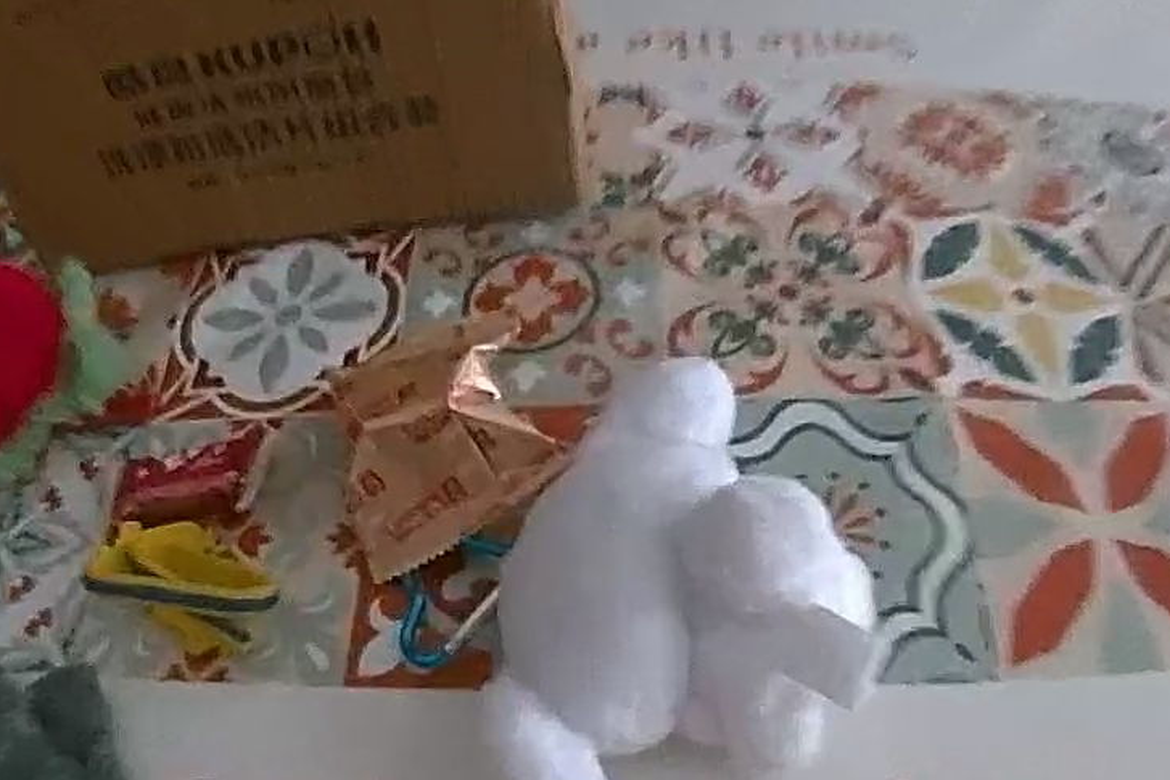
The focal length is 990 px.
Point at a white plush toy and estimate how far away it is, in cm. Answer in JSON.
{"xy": [692, 597], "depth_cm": 21.8}
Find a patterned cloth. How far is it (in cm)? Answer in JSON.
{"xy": [1122, 386], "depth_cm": 28.5}
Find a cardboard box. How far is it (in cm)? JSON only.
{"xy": [290, 16], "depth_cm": 29.1}
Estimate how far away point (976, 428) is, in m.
0.29
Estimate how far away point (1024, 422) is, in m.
0.28
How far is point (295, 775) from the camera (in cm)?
26.4
